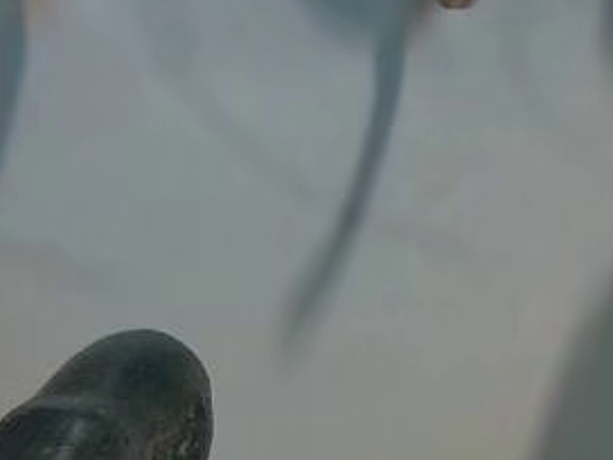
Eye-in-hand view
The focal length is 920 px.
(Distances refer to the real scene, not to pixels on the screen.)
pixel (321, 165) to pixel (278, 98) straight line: 0.5 in
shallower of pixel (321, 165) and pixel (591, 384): pixel (321, 165)
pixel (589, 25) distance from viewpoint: 6.7 in
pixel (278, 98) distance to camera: 6.1 in
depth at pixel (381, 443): 6.7 in
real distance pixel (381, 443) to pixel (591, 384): 1.9 in
